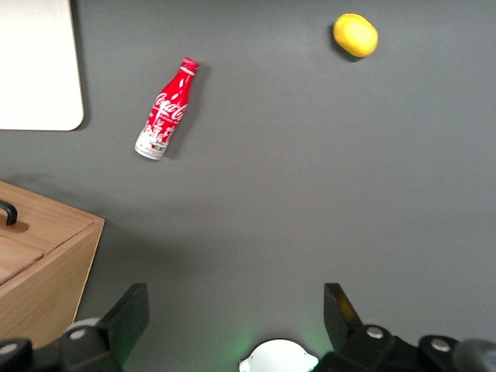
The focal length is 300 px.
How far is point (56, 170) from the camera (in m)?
0.591
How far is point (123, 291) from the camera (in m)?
0.660
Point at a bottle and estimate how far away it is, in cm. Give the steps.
Position in the image: (171, 102)
Opposite edges: (145, 156), (192, 61)
Apparent size = √((192 − 145)² + (156 − 61)²) = 106 px
Actual size ≈ 18.5 cm
Depth = focal length × actual size / apparent size = 300 × 18.5 / 106 = 52.4 cm
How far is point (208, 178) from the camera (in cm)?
59.8
